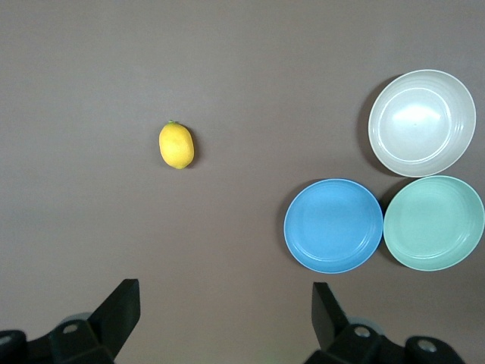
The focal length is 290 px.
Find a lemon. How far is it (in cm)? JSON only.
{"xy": [176, 142], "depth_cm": 53.5}
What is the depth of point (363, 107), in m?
0.57
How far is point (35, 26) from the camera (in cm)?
55.7
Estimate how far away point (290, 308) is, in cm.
64.7
